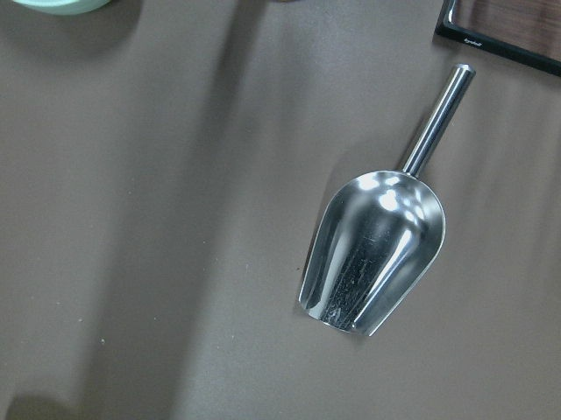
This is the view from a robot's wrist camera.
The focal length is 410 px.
The distance from the camera to pixel x=430, y=322 is 14.4 in.
From the viewpoint of this photo, pixel x=401, y=227 is 13.2 in away.
Pixel x=539, y=388 has a depth from the camera of 14.6 in.
In this image, the depth of pixel x=223, y=261 is roughly 14.1 in.
Pixel x=76, y=30 lies at a distance from pixel x=497, y=50 of about 14.6 in.
From the viewpoint of this photo, pixel x=76, y=30 is 13.8 in away.
